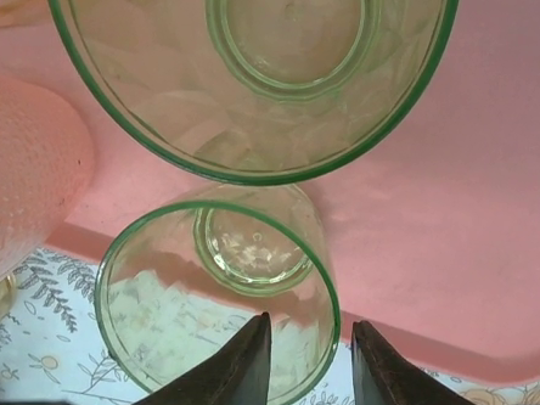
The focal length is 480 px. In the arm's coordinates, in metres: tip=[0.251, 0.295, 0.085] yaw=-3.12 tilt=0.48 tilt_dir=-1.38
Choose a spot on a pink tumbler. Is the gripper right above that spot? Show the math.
Pink tumbler: pixel (10, 153)
Going straight down, the gripper lands at: (312, 321)
Error right in the image ≈ -0.088 m
Error up in the image ≈ 0.053 m
Image right, in the arm's axes = (cos(yaw), sin(yaw)) = (cos(-3.12), sin(-3.12)) = (-1.000, -0.022)
Image up, in the arm's axes = (-sin(yaw), cos(yaw)) = (0.022, -1.000)
Move = error right × image right + error up × image up = -0.088 × (-1.000, -0.022) + 0.053 × (0.022, -1.000) = (0.089, -0.051) m
Goal = tip + move = (0.251, 0.295) + (0.089, -0.051) = (0.340, 0.244) m
Distance to move = √(0.089² + (-0.051)²) = 0.103 m
Lined up (within 0.02 m)? 0.103 ≥ 0.02, so no
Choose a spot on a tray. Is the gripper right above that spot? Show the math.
Tray: pixel (490, 228)
Going straight down, the gripper lands at: (312, 321)
Error right in the image ≈ 0.070 m
Error up in the image ≈ 0.012 m
Image right, in the arm's axes = (cos(yaw), sin(yaw)) = (cos(-3.12), sin(-3.12)) = (-1.000, -0.022)
Image up, in the arm's axes = (-sin(yaw), cos(yaw)) = (0.022, -1.000)
Move = error right × image right + error up × image up = 0.070 × (-1.000, -0.022) + 0.012 × (0.022, -1.000) = (-0.070, -0.014) m
Goal = tip + move = (0.251, 0.295) + (-0.070, -0.014) = (0.181, 0.281) m
Distance to move = √((-0.070)² + (-0.014)²) = 0.071 m
Lined up (within 0.02 m)? 0.071 ≥ 0.02, so no
